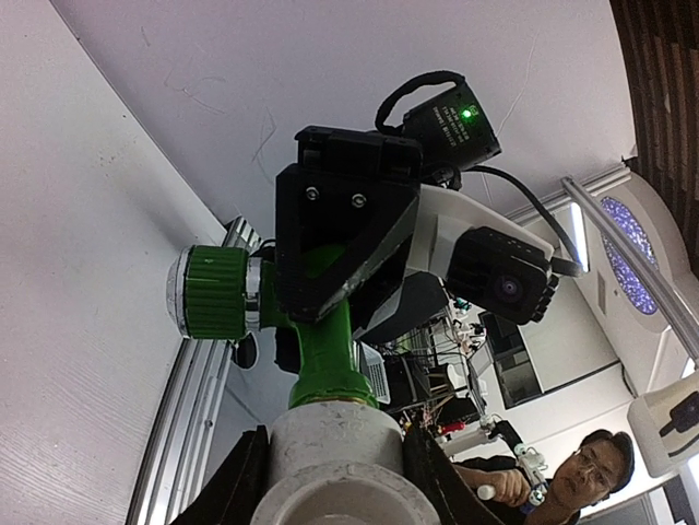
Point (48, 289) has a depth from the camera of 0.369 meters.
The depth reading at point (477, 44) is 0.578 meters.
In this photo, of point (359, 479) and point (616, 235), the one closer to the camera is point (359, 479).
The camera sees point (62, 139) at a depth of 0.454 meters.
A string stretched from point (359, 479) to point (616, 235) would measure 0.729 meters.
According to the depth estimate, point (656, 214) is 2.018 meters from the camera.
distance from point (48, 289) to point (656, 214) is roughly 3.163 meters
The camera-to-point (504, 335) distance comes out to 5.436 meters.
